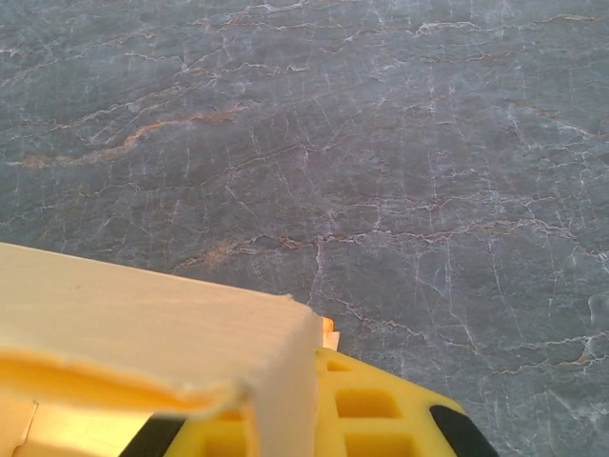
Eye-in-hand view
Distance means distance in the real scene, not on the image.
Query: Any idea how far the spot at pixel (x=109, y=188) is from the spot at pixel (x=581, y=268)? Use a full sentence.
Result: The actual distance between the spot at pixel (x=109, y=188) and the spot at pixel (x=581, y=268) is close to 284 millimetres.
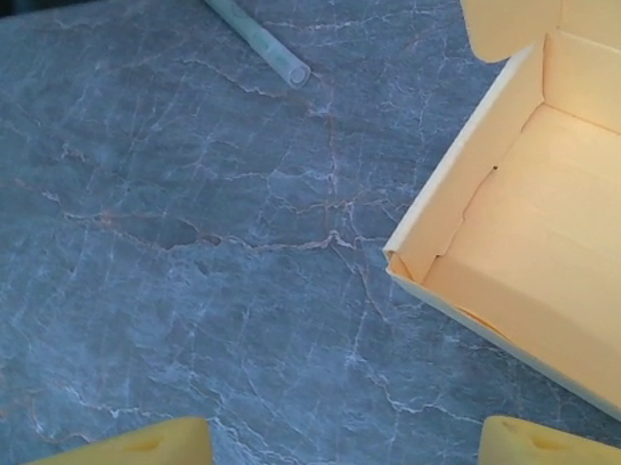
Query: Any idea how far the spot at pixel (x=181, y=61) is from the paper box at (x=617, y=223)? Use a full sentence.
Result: The actual distance between the spot at pixel (x=181, y=61) and the paper box at (x=617, y=223) is close to 237 millimetres.
